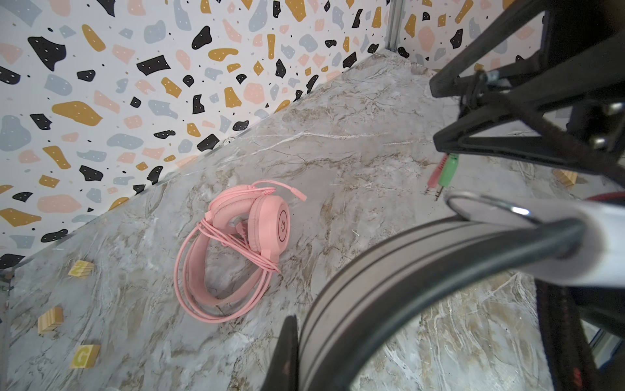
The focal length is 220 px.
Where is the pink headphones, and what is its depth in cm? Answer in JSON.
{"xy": [259, 238], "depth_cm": 34.1}
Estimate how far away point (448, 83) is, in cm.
15.3
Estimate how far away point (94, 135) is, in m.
0.442
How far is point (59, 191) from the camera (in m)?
0.464
